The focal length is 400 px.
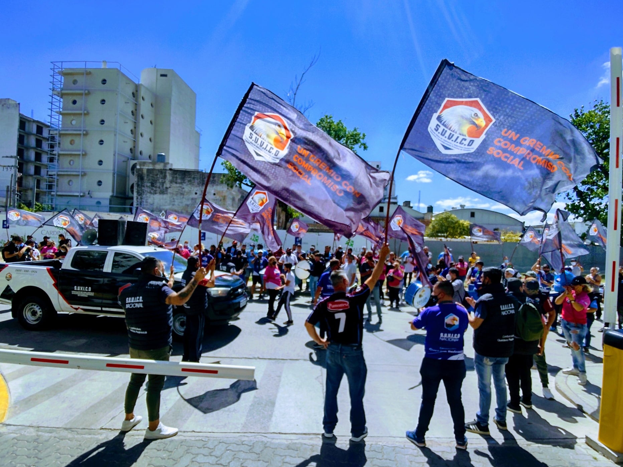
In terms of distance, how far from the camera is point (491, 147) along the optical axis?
4040 mm

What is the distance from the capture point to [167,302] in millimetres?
4190

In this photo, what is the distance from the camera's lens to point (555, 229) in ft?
40.3

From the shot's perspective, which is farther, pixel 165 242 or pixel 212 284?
pixel 165 242

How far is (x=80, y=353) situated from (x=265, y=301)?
6.72 m

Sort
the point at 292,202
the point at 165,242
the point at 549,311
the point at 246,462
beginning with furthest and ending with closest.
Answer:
the point at 165,242, the point at 549,311, the point at 292,202, the point at 246,462

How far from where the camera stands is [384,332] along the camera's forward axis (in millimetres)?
9562

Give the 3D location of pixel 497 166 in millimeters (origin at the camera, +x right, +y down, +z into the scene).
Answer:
(1892, -682, 4012)

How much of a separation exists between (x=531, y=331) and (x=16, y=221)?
2088 centimetres

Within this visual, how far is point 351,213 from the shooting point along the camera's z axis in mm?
4648

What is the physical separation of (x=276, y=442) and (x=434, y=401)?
1694 millimetres

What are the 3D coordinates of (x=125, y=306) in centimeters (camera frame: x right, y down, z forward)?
(-199, 79, 428)

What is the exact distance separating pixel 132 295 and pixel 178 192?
126ft

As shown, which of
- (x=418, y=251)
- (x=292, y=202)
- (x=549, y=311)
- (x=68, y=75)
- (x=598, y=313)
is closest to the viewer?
(x=292, y=202)

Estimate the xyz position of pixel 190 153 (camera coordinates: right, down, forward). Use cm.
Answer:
(-1800, -1184, 5966)

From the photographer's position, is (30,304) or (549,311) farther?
(30,304)

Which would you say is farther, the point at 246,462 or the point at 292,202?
the point at 292,202

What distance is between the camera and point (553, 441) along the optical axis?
4.31m

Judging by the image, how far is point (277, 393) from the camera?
549 centimetres

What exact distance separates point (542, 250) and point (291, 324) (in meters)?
7.88

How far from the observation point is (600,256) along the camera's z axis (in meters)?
27.2

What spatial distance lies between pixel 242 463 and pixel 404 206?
6381cm

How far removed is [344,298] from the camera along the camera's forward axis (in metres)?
4.18
